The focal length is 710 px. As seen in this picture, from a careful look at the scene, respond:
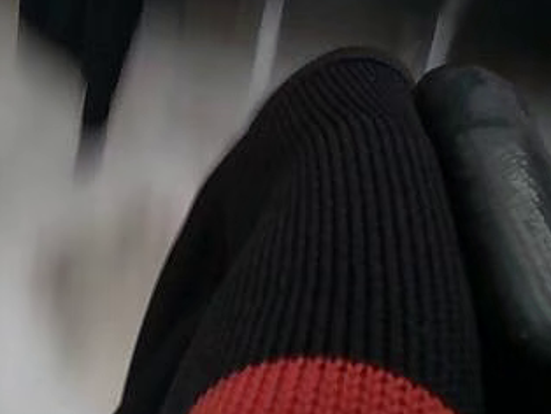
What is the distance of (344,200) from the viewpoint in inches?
2.46

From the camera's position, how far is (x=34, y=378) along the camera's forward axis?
0.93 metres

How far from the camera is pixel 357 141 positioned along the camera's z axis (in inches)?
2.71

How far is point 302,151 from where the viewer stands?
0.233 ft

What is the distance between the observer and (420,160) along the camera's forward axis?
0.223 ft

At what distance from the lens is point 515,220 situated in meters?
0.07

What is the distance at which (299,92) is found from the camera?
3.28 inches

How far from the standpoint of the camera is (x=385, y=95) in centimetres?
7.8
